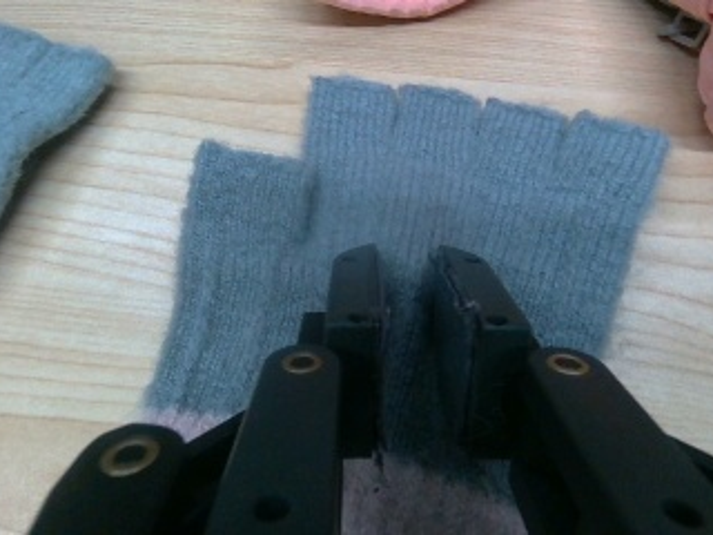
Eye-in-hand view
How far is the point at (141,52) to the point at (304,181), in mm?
99mm
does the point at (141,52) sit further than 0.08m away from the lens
yes
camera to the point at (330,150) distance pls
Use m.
0.12m
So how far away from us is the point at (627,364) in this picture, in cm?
11cm
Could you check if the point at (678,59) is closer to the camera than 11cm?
no
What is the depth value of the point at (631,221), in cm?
10cm
